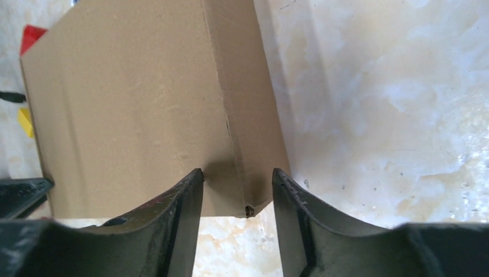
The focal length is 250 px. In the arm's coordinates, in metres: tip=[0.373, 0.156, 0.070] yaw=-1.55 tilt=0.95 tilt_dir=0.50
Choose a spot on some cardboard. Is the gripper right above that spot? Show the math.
Cardboard: at (150, 93)
Going straight down, the gripper lands at: (237, 174)
Gap right in the image ≈ -0.065 m
Gap up in the image ≈ 0.050 m
Image right, in the arm's axes = (cos(yaw), sin(yaw)) = (cos(-1.55), sin(-1.55)) = (0.021, -1.000)
Image up, in the arm's axes = (-sin(yaw), cos(yaw)) = (1.000, 0.021)
Move = gap right × image right + gap up × image up = -0.065 × (0.021, -1.000) + 0.050 × (1.000, 0.021) = (0.049, 0.066) m
Goal = tip + move = (0.373, 0.156) + (0.049, 0.066) = (0.422, 0.222) m
Length of the move = √(0.049² + 0.066²) = 0.082 m
Lined up (within 0.02 m)? 0.082 ≥ 0.02, so no
